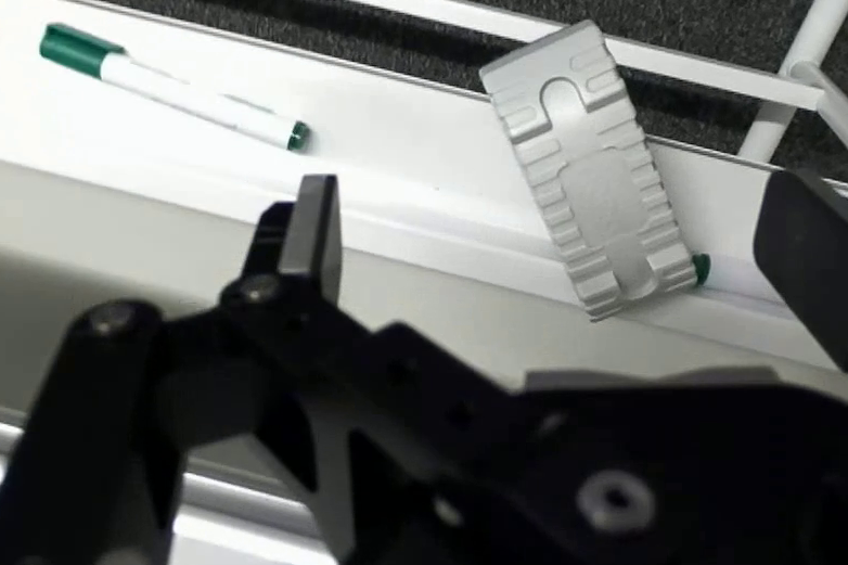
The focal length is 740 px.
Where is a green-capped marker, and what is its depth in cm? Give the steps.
Pixel: (179, 98)
Edges: (43, 37), (308, 139)
Apparent span = sqrt((308 - 43)**2 + (139 - 37)**2) = 284 px
Actual span ~ 13.6 cm
Distance = focal length * actual span / apparent span = 740 * 13.6 / 284 = 35.4 cm
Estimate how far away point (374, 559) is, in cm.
7.7
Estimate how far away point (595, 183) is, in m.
0.302
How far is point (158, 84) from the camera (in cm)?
36.0
